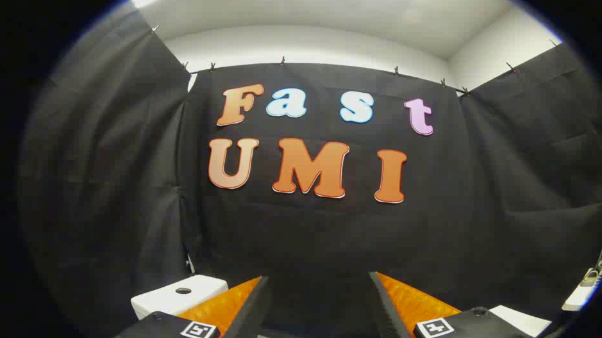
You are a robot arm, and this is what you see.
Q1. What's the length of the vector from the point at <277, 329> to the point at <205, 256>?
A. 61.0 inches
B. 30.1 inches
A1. B.

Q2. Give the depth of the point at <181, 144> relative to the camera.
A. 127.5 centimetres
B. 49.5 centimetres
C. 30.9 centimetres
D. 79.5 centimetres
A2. A.

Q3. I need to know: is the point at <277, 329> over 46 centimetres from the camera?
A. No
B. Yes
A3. B.

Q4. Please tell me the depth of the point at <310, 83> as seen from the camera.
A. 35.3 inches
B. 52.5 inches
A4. B.

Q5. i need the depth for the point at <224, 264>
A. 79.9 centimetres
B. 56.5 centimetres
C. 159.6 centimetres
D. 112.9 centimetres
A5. D.

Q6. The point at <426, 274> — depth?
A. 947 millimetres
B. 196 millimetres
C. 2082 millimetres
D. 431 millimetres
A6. A.

